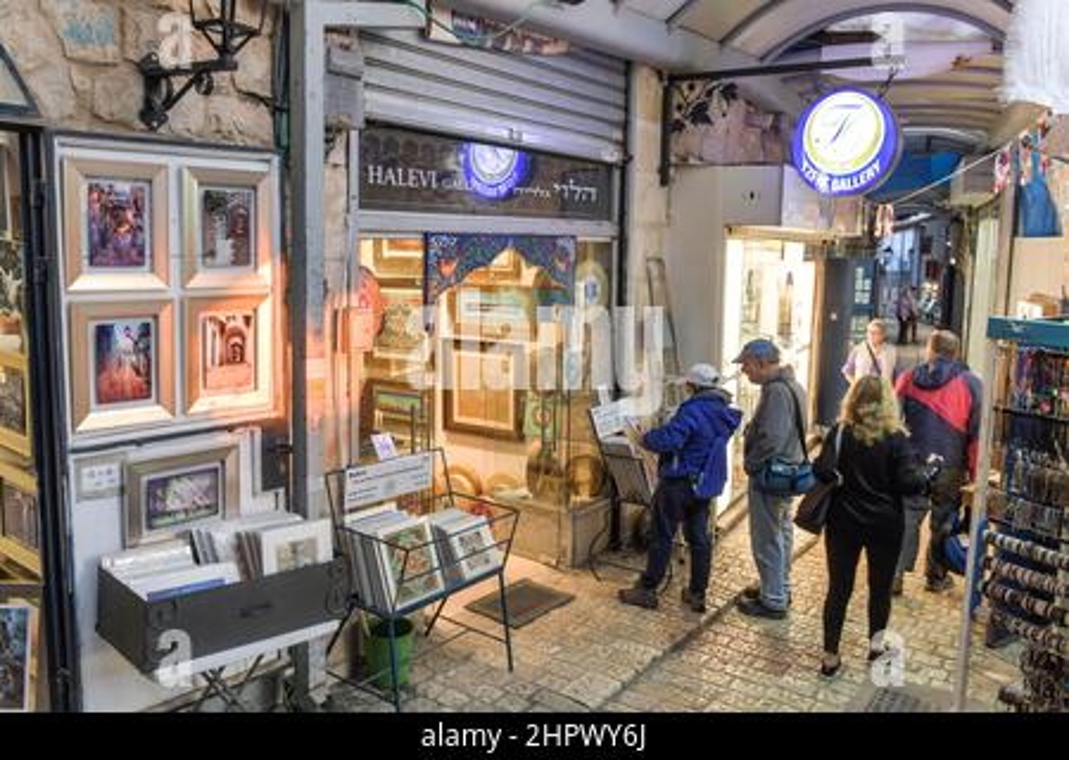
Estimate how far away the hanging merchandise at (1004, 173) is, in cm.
752.3
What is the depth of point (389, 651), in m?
5.012
